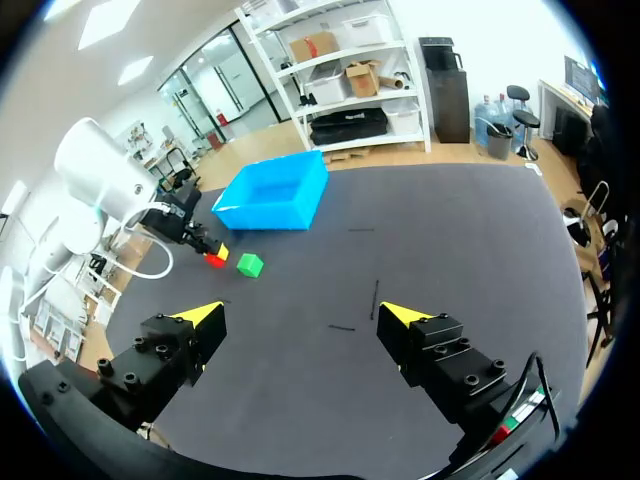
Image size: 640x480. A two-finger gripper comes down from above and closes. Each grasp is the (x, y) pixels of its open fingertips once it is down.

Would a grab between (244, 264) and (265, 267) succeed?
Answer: Yes

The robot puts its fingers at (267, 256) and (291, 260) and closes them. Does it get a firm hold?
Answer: No

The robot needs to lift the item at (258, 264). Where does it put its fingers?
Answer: [[243, 284], [263, 252]]

